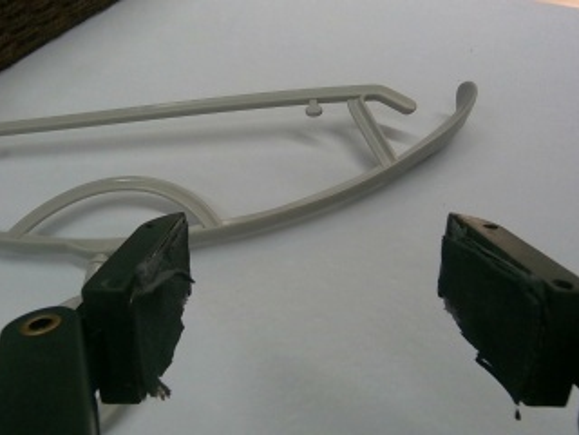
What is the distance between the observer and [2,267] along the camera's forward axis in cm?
21.4

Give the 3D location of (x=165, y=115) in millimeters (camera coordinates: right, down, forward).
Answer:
(-86, -71, 271)

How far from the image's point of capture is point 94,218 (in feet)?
0.753

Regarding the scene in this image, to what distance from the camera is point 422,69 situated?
0.288m

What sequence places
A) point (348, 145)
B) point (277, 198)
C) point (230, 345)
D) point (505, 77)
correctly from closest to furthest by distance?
1. point (230, 345)
2. point (277, 198)
3. point (348, 145)
4. point (505, 77)

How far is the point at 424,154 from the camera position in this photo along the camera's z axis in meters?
0.236

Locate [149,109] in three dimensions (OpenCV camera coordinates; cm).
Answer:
(-9.8, -7.6, 27.4)

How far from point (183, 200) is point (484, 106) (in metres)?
0.204

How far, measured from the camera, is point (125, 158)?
0.842ft

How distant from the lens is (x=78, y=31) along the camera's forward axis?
355mm

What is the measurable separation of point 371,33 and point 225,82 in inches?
5.00

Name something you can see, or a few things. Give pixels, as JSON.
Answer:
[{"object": "hanger", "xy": [169, 109]}]

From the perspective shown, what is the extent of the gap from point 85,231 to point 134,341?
180mm

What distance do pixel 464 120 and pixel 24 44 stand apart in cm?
35.7

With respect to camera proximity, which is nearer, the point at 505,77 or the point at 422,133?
the point at 422,133

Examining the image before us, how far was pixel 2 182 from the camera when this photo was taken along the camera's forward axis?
252 mm

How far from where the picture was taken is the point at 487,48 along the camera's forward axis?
0.298 metres

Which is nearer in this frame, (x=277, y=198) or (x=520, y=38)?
(x=277, y=198)
